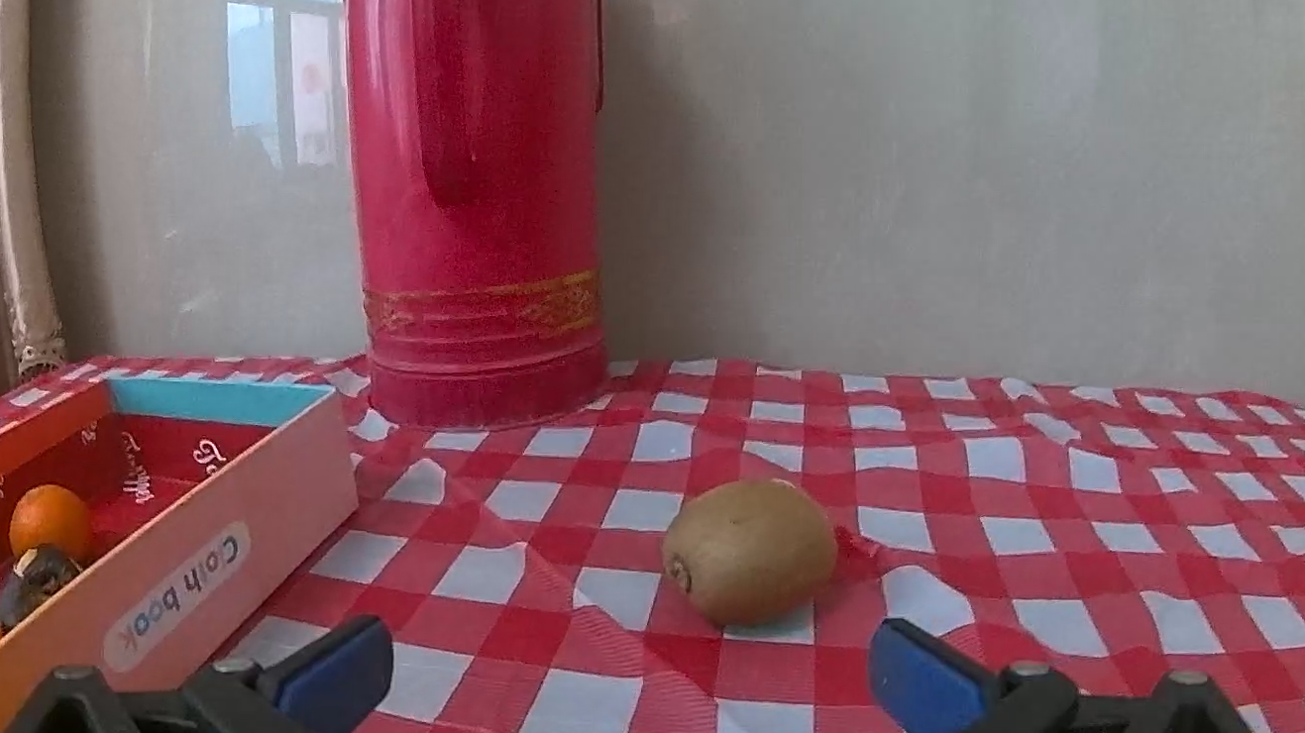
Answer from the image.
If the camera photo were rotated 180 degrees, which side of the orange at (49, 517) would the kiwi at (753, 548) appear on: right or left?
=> left
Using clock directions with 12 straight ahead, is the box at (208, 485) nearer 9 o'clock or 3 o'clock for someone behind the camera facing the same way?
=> 9 o'clock
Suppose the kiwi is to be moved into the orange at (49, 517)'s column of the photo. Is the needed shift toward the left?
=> yes
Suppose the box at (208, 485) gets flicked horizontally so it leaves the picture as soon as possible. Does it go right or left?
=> left
